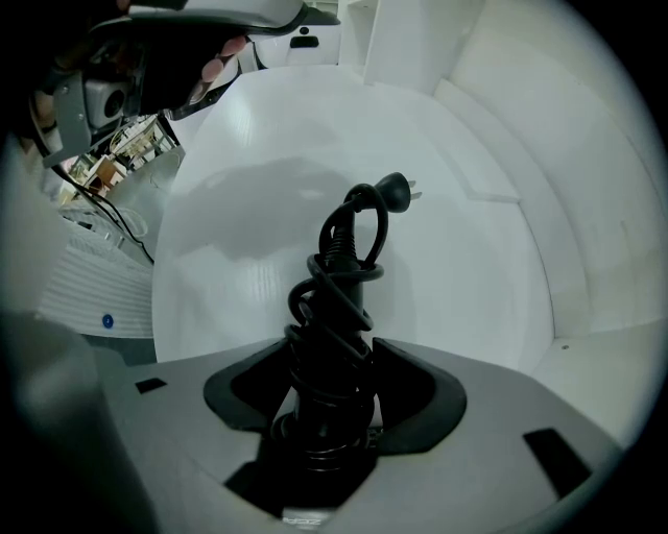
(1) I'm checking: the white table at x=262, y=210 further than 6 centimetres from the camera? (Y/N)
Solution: Y
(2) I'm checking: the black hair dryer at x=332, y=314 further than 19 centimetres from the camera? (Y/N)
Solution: N
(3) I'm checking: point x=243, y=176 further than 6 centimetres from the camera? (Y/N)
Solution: Y
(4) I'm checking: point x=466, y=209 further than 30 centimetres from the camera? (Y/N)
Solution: N
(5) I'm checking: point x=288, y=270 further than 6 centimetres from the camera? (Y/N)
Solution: Y
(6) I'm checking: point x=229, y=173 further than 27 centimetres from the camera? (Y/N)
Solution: N
